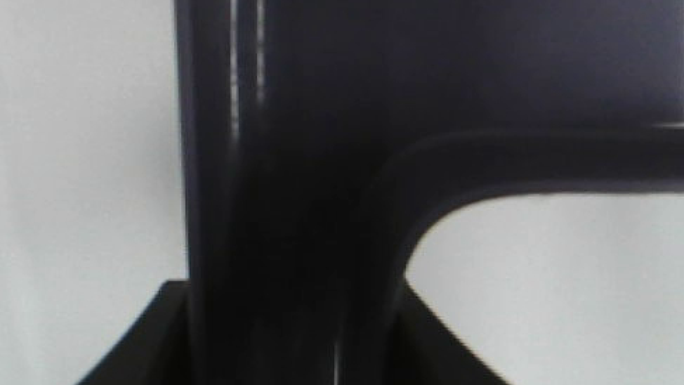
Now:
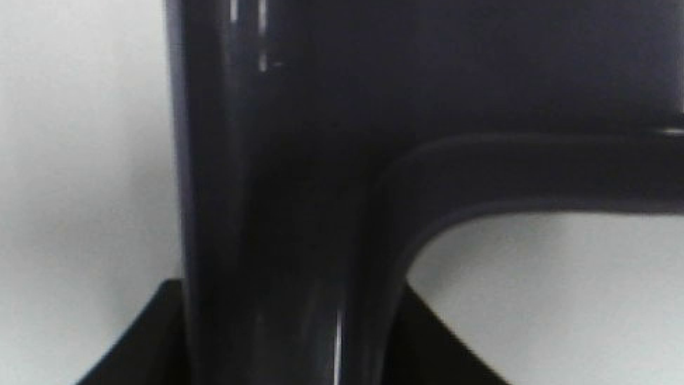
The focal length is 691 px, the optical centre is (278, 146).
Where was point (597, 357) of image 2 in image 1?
[493, 283]
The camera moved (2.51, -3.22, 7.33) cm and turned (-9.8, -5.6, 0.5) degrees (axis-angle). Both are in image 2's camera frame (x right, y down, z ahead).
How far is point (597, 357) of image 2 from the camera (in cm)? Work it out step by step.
In image 1: (493, 283)
Lens distortion: small
With the camera's turn undone = (493, 283) rotated by (9.8, 5.6, -0.5) degrees = (566, 163)
Parallax in y = 163 - 357 = -194 px
Pixels from centre = 163 - 146 = 17 px
Depth = (focal length · move down - pixels from centre · move ahead) / parallax = (691 · (-3.22) - 17 · 7.33) / (-194) = (-2225.02 - 124.61) / (-194) = -2349.63 / (-194) = 12.1 cm
